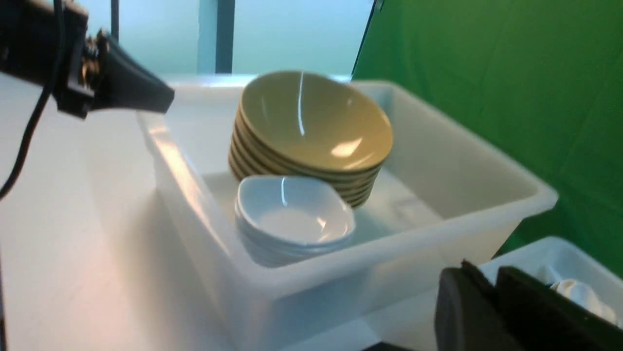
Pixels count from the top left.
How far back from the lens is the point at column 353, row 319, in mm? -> 515 millimeters.
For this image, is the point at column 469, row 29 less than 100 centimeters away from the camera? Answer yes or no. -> yes
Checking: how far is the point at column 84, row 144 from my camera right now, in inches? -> It's about 26.7 inches away.
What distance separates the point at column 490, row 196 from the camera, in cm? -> Roughly 63.4 centimeters from the viewpoint.
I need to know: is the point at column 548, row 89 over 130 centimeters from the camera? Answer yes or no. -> no
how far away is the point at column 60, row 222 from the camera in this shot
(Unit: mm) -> Its depth is about 544 millimeters.
